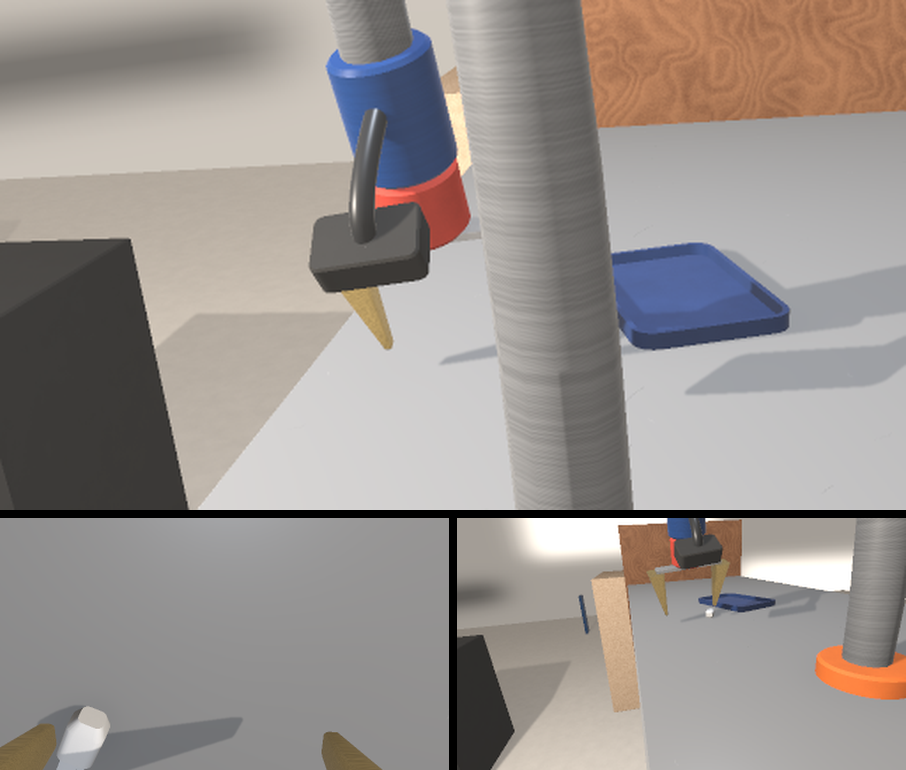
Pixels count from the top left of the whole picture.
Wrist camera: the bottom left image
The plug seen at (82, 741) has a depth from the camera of 0.167 m.
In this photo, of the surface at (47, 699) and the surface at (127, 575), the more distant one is the surface at (47, 699).
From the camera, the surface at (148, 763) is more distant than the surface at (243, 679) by 0.036 m.
